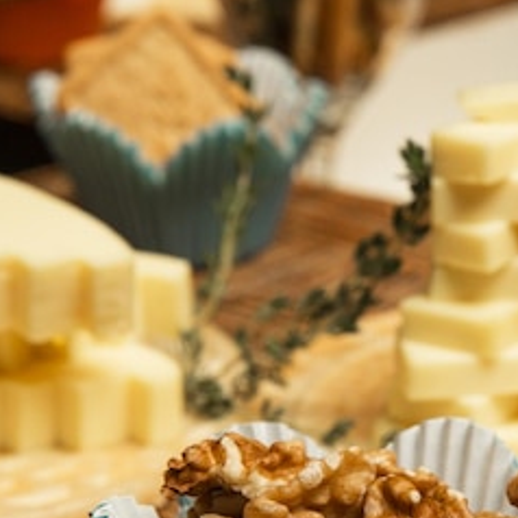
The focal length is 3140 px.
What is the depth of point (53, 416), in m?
0.569
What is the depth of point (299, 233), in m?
0.700
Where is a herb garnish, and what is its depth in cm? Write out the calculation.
Pixel: (286, 310)
Edges: (186, 397), (429, 162)
Apparent size = √((429 - 186)² + (397 - 162)²) = 338 px
Physical size ≈ 6.3 cm
Depth = focal length × physical size / apparent size = 3140 × 6.3 / 338 = 58.5 cm
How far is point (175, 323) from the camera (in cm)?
60.2
